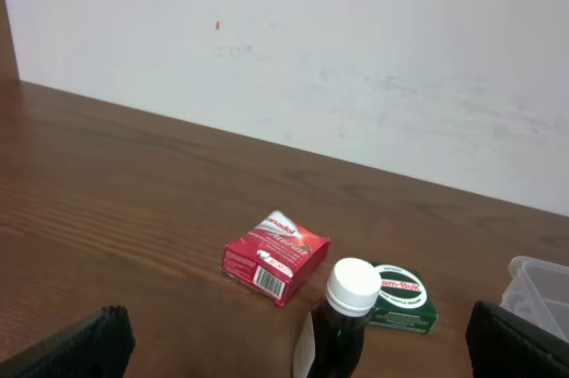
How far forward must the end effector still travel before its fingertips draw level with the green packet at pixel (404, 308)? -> about 16.9 centimetres
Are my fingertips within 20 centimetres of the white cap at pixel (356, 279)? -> yes
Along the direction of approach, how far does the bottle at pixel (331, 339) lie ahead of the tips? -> about 8.3 centimetres
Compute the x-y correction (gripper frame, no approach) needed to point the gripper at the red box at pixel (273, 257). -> left 1.7 centimetres / down 11.6 centimetres
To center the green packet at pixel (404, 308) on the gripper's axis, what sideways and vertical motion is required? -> right 10.0 centimetres / down 15.6 centimetres
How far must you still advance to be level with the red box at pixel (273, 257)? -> about 19.0 centimetres
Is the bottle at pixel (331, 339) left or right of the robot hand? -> right
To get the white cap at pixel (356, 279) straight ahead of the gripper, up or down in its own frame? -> down
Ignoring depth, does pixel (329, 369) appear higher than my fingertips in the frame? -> no
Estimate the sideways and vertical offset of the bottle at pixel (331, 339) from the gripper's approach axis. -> right 2.4 centimetres / down 9.9 centimetres
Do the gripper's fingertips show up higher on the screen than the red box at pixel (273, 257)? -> no
